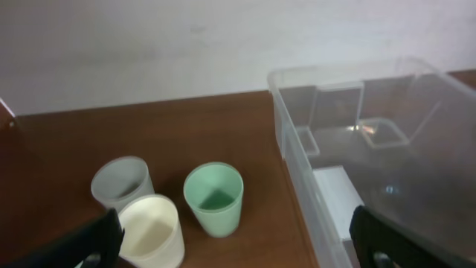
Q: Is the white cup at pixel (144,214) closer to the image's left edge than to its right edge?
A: yes
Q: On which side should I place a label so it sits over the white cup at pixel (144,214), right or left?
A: left
